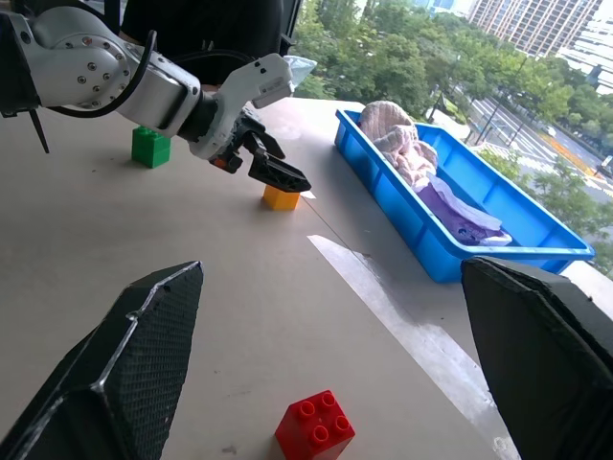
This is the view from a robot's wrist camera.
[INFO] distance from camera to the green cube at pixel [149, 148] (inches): 16.4
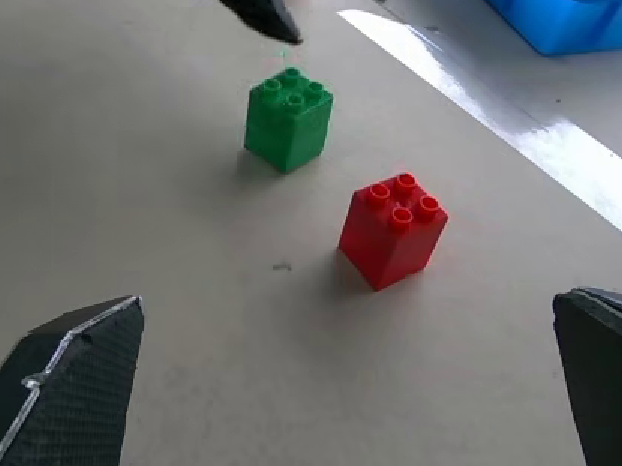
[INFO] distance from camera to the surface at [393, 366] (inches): 9.3
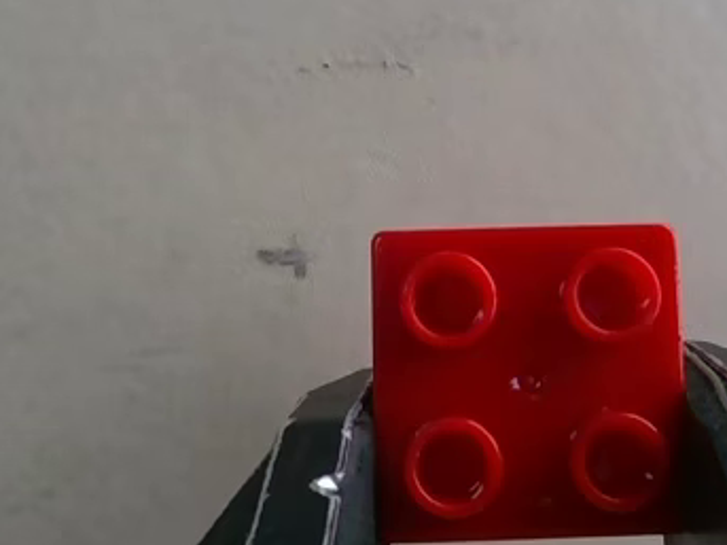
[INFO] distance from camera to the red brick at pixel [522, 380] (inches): 3.2
